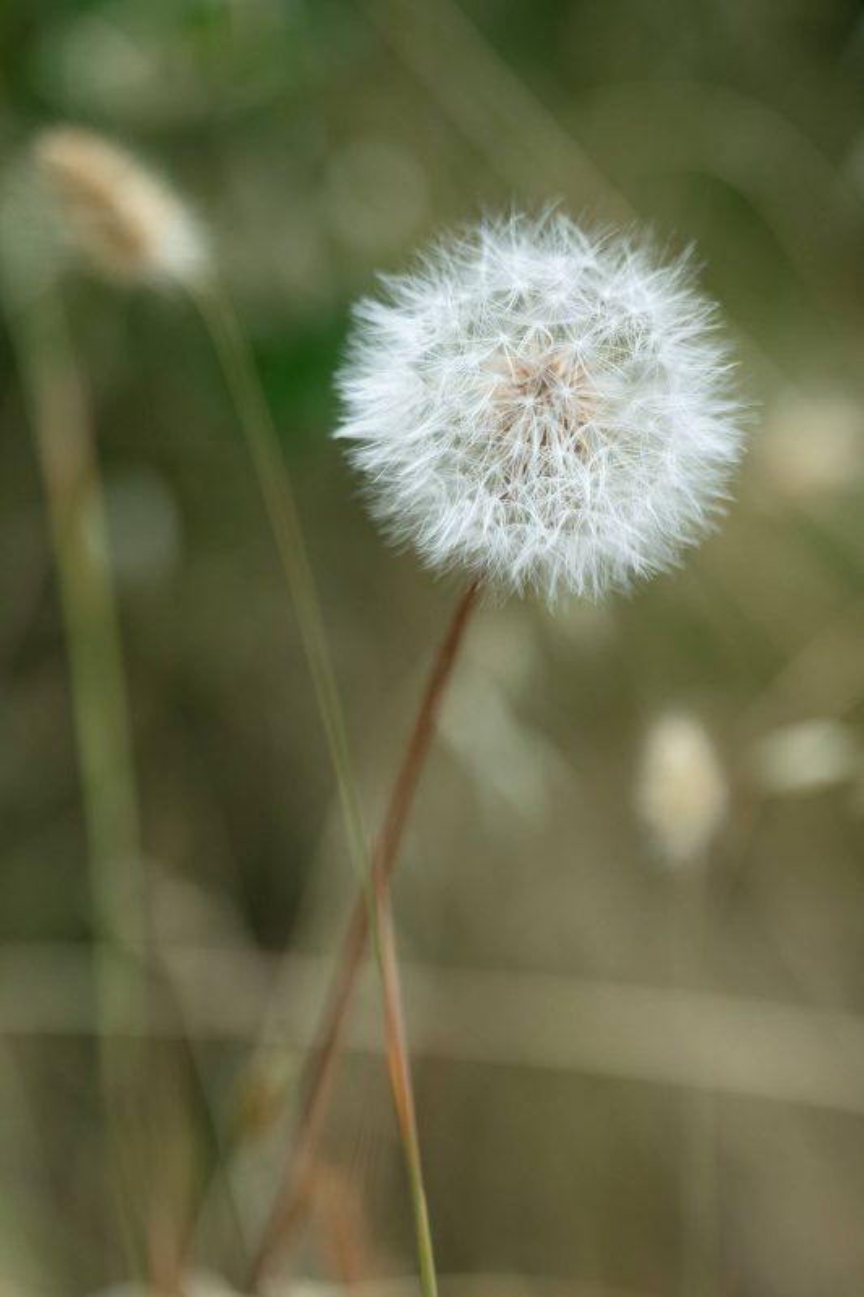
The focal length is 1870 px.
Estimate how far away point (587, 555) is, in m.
0.19
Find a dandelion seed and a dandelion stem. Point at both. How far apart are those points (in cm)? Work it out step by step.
Dandelion seed: at (542, 407), depth ≈ 19.7 cm
Dandelion stem: at (352, 963), depth ≈ 21.2 cm
Difference across the image ≈ 6.4 cm
Depth difference = 21.2 - 19.7 = 1.5 cm
Distance = √(difference across the image² + depth difference²) = √(6.4² + 1.5²) = 6.6 cm
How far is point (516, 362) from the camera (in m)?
0.20
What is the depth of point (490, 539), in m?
0.19
